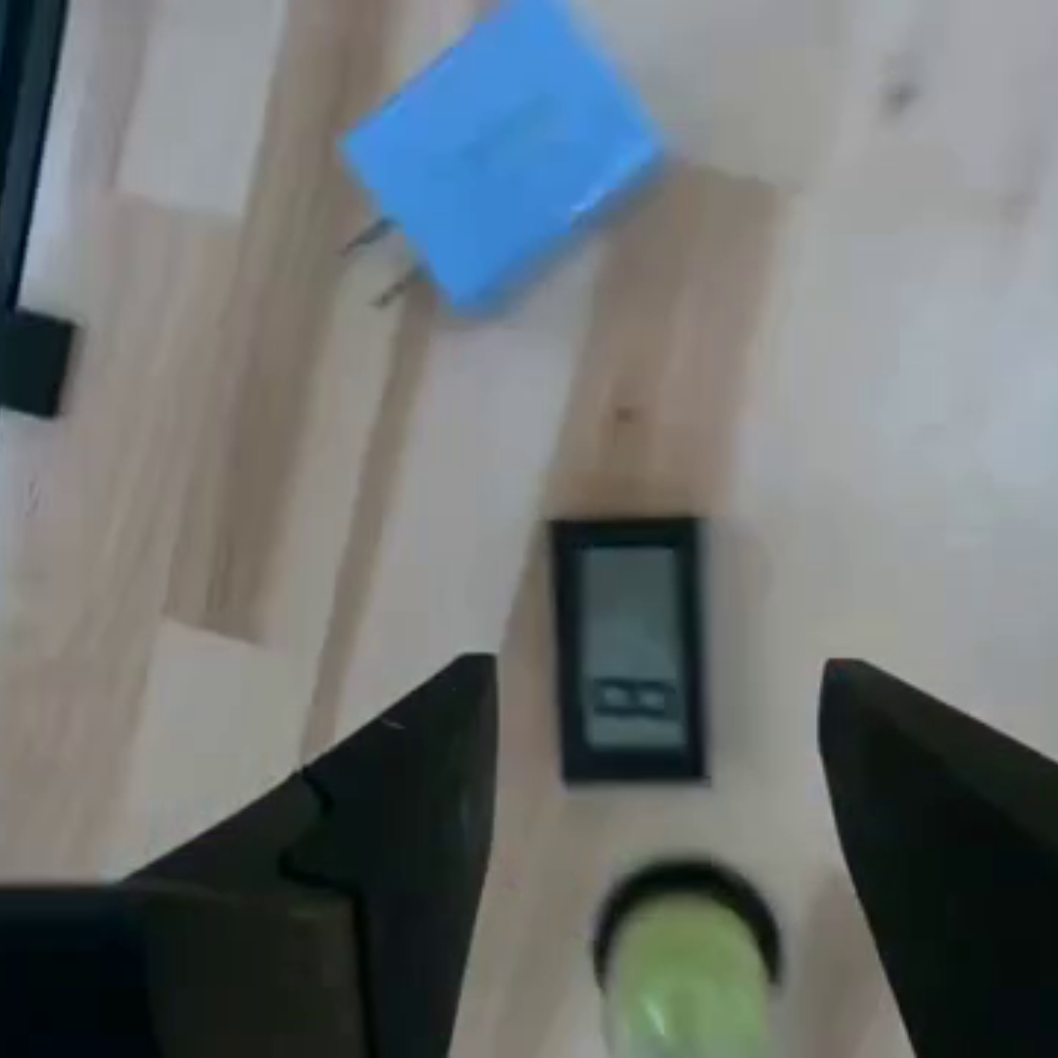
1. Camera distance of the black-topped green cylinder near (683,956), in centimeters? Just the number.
20.9
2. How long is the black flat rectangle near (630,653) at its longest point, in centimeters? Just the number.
6.0
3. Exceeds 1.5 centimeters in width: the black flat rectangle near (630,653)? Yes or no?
Yes.
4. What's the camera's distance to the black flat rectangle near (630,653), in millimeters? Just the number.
216
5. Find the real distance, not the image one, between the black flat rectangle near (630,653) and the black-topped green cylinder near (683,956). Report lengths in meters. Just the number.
0.067
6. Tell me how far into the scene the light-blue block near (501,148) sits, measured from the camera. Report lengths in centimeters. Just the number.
19.2
